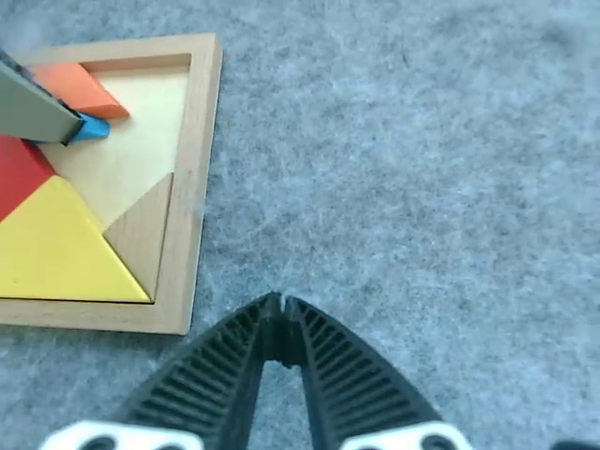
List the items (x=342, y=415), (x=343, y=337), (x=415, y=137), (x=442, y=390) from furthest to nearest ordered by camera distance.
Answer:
(x=415, y=137)
(x=442, y=390)
(x=343, y=337)
(x=342, y=415)

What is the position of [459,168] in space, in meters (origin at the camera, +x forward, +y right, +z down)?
(0.149, 0.052, -0.020)

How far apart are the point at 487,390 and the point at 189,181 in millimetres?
122

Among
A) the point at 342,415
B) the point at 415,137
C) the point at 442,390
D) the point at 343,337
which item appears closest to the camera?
the point at 342,415

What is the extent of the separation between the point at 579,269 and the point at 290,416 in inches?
4.09

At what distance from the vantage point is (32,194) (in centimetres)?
16.4

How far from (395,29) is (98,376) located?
0.171 m

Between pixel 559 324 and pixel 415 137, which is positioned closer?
pixel 559 324

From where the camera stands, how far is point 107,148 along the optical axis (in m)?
0.174

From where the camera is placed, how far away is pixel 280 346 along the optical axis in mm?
118

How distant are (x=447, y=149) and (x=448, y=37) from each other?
0.047m

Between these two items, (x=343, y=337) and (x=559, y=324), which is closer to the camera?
(x=343, y=337)

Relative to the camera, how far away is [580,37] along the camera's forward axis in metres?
0.154

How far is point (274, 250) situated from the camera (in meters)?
0.152

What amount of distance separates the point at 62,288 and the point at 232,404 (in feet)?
0.331

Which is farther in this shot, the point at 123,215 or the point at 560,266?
the point at 123,215

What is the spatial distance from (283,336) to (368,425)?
0.042 metres

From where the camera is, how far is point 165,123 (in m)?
0.172

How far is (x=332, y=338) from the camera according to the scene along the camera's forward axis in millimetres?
107

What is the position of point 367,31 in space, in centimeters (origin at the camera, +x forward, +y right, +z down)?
(17.0, 2.3, -7.8)

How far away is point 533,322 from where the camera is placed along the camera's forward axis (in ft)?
0.437

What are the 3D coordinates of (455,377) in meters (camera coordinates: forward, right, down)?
(0.132, 0.045, 0.047)

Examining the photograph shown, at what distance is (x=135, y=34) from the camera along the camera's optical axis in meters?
0.191
